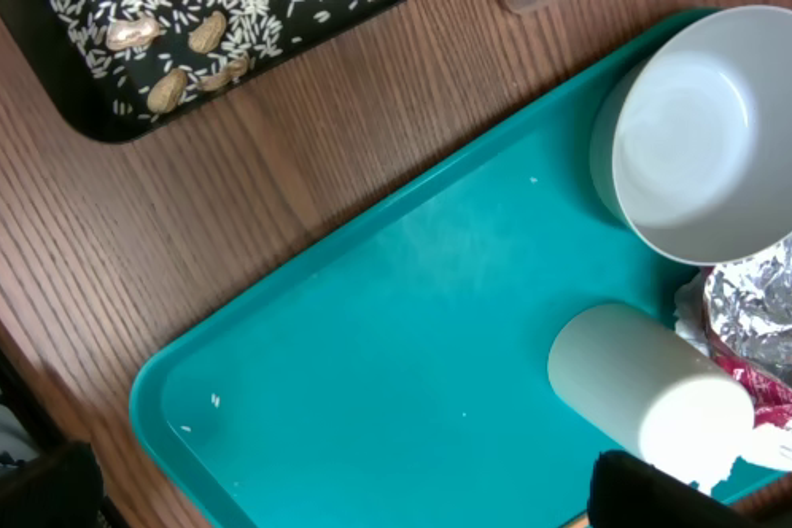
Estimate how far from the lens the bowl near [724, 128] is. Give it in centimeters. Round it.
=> Approx. 29 centimeters
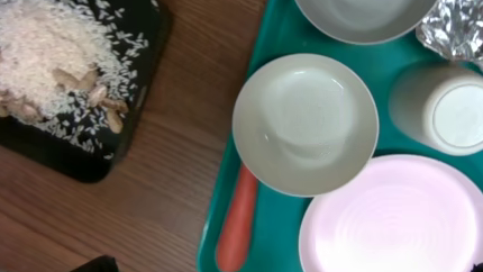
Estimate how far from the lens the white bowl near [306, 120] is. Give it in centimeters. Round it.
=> Approx. 34 centimeters
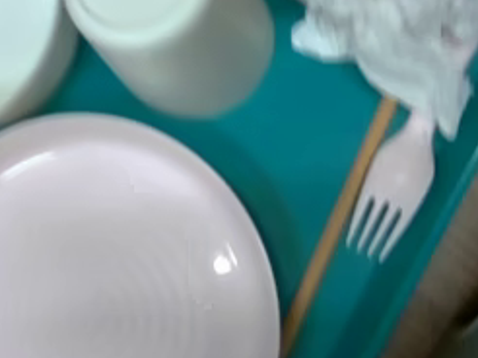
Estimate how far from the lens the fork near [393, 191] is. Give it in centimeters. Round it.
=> Approx. 27 centimeters
